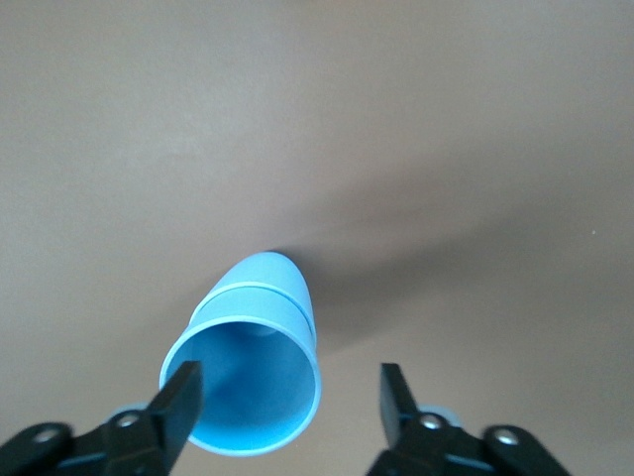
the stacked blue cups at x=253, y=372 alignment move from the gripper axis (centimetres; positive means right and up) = (-3, -3)
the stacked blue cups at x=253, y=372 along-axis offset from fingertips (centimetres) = 8
